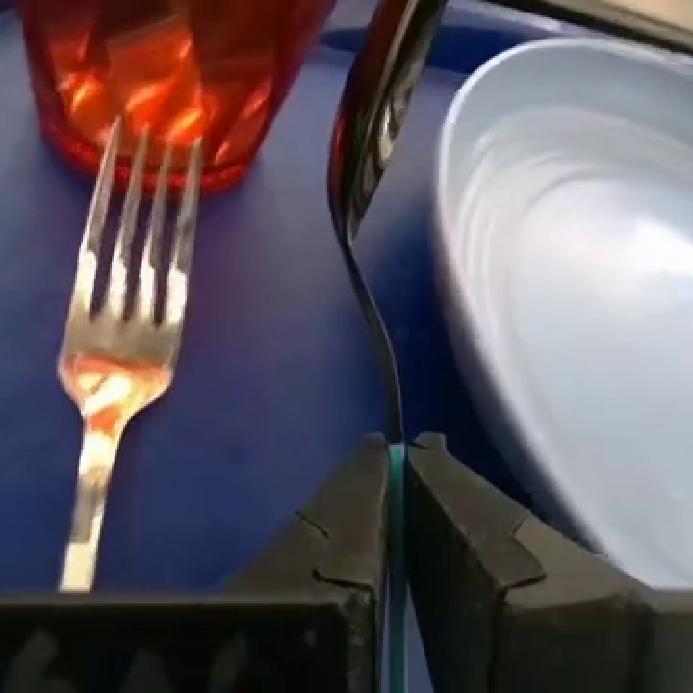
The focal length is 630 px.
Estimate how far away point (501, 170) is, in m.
0.210
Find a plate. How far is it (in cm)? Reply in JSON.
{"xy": [692, 287], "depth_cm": 23.4}
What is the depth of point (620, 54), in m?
0.230
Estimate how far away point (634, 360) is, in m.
0.204
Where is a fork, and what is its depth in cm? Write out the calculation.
Location: (124, 333)
Edges: (62, 349), (172, 370)
Size in pixels = sqrt((172 - 62)**2 + (370 - 349)**2) = 112 px
True size ~ 2.4 cm
Depth = focal length * true size / size in pixels = 630 * 2.4 / 112 = 13.5 cm
